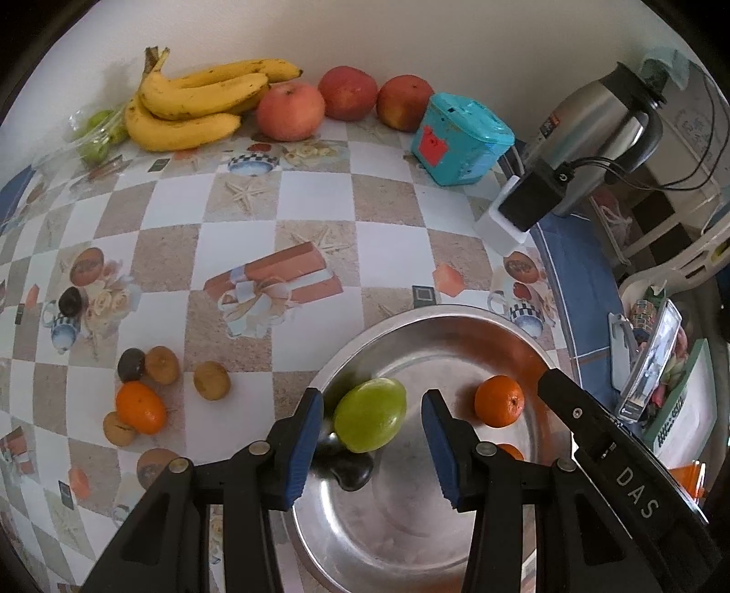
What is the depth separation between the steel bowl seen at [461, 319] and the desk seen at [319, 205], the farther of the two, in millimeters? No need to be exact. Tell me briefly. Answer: 37 mm behind.
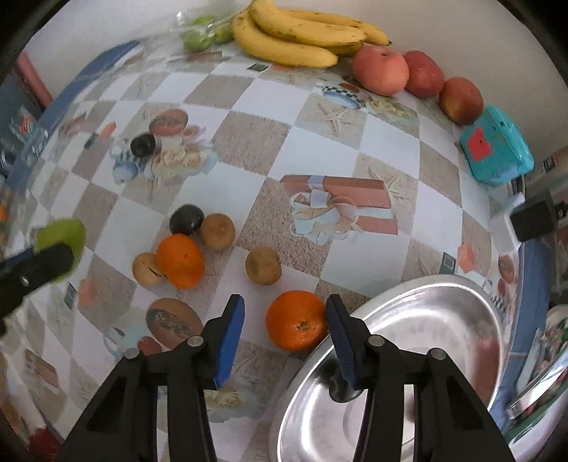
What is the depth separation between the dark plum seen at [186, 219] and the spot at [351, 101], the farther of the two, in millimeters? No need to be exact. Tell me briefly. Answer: 58 mm behind.
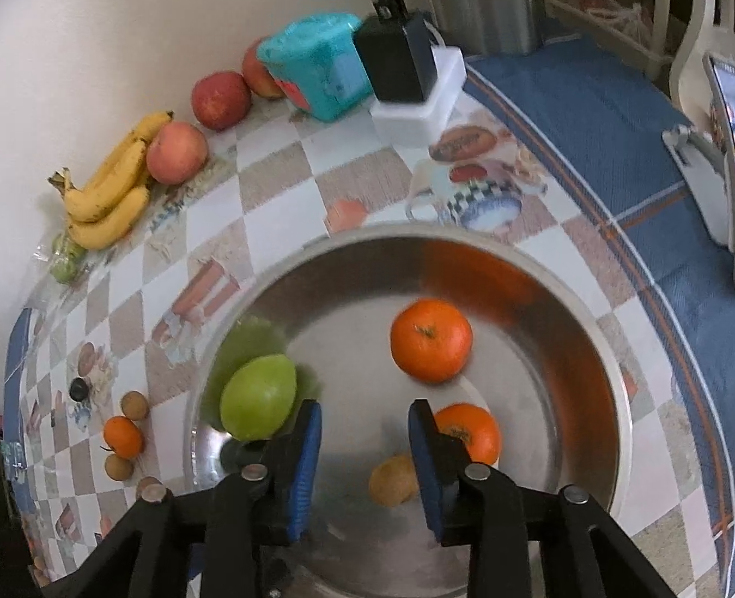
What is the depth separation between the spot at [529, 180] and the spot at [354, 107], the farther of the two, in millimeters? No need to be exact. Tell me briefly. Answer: 82 mm behind.
